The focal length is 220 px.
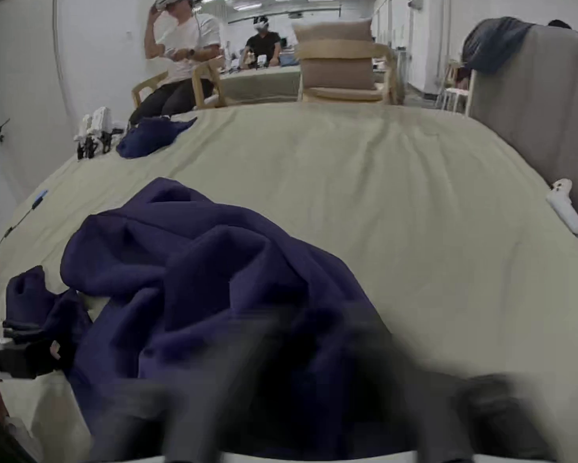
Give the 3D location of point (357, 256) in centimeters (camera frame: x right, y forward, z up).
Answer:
(7.0, 22.3, -2.7)

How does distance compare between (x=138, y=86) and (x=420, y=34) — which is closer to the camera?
(x=138, y=86)

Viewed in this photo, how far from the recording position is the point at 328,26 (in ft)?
2.328

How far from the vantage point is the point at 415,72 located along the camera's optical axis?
258.6 centimetres

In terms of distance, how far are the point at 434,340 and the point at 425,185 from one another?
23.6 centimetres

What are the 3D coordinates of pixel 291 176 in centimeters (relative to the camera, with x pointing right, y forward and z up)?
(0.4, 34.4, 8.6)

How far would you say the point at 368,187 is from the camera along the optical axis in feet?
0.994

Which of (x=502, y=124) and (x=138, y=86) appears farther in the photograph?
(x=138, y=86)

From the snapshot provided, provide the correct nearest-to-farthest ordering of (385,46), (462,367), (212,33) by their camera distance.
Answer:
(462,367) < (385,46) < (212,33)

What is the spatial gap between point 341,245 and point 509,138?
629mm

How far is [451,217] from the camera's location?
241 millimetres

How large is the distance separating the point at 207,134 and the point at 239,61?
8.143 ft

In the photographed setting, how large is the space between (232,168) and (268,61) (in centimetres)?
269.3

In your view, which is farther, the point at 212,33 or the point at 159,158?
the point at 212,33

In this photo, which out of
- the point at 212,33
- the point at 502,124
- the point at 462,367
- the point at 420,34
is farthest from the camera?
the point at 420,34

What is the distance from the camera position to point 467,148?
37.6cm

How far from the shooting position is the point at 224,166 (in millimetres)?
392

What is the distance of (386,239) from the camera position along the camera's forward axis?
23.3 cm

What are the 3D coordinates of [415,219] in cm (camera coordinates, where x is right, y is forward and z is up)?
(15.6, 24.8, 1.3)

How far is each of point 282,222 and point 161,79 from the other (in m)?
1.630

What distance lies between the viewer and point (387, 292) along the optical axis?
0.623ft

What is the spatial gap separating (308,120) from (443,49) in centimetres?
321.4

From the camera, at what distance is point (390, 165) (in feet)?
1.122
